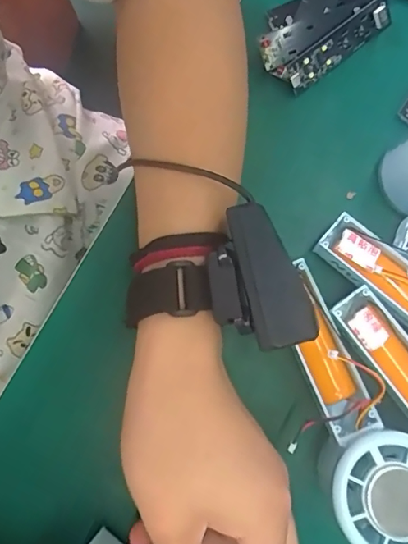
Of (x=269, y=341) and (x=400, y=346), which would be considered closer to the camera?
(x=269, y=341)

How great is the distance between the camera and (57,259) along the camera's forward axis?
17.78 inches

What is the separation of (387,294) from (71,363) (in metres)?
0.217

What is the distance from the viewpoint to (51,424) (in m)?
0.336

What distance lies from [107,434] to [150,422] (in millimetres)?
126

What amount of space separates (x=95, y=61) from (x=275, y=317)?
1.104 meters

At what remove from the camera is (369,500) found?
237mm

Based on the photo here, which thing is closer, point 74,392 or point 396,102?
point 396,102

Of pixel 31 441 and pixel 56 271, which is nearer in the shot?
pixel 31 441

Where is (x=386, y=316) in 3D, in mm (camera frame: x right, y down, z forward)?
(104, 24, 273)

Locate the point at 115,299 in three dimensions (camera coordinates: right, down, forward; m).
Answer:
(-0.063, 0.017, 0.334)

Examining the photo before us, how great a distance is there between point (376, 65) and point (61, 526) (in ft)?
1.200

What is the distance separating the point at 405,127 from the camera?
30.2cm

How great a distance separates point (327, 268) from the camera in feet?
0.985

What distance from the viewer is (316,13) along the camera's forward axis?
0.304m

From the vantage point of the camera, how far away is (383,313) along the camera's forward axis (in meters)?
0.273

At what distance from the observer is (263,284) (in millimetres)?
225

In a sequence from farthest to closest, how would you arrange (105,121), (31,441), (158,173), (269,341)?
(105,121), (31,441), (158,173), (269,341)

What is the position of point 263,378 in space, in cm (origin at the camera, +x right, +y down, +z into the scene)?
(3.7, 6.5, 30.6)

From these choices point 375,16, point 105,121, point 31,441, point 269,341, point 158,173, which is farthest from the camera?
point 105,121

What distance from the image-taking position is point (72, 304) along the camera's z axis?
0.339 metres

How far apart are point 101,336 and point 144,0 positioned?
0.224 meters
